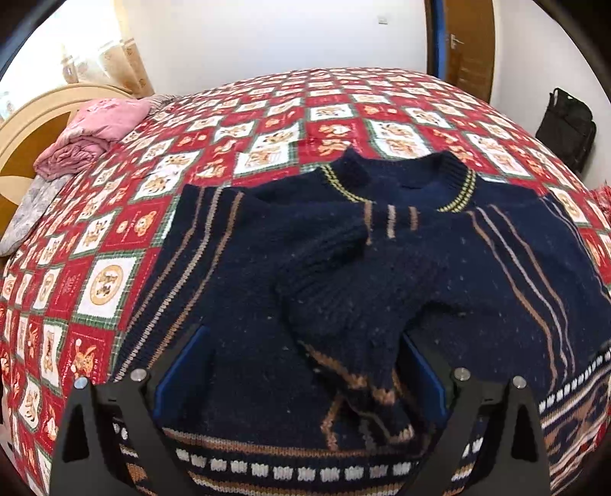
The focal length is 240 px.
- need distance the bed at pixel (229, 126) to the spot at pixel (280, 204)
[a] 34cm
[b] 17cm
[c] 24cm
- a
- For this image, determine the depth of the spot at pixel (174, 144).
[a] 62cm
[b] 26cm
[c] 17cm
[d] 40cm
- d
- What depth does the camera see the bed at pixel (229, 126) at?
[a] 12cm
[b] 27cm
[c] 18cm
[d] 41cm
- d
